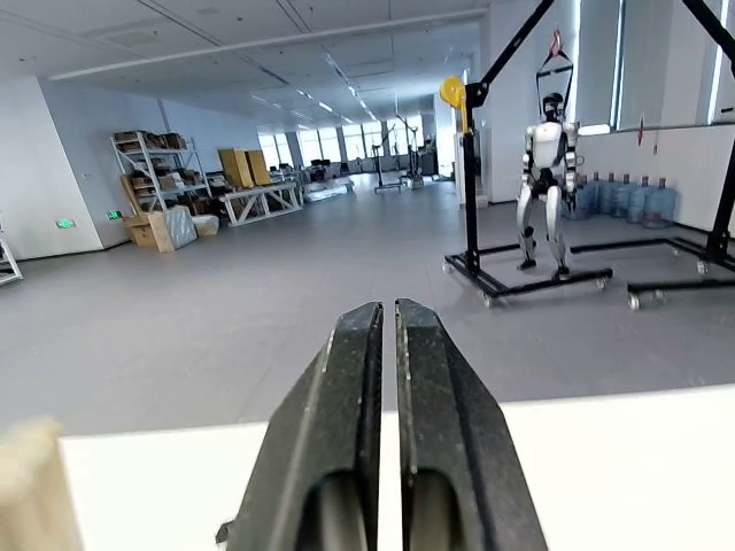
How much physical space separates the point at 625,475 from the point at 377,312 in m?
0.373

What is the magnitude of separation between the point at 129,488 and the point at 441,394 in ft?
1.600

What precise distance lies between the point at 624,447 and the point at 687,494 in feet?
0.203

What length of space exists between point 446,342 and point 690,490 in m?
0.387

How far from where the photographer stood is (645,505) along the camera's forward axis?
0.299 meters

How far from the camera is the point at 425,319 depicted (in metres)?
0.077

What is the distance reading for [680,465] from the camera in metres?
0.327

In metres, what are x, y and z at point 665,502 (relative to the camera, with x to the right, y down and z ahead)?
(0.246, 0.183, 0.298)

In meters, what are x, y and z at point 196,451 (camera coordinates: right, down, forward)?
(-0.228, 0.197, 0.431)

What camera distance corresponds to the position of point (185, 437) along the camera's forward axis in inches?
17.93

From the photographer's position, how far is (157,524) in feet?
1.137

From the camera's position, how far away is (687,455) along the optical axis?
336mm

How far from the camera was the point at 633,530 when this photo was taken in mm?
281

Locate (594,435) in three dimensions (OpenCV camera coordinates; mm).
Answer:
(227, 153, 373)

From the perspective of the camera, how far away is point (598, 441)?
0.367 m

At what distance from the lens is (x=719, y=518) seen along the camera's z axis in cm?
27.6
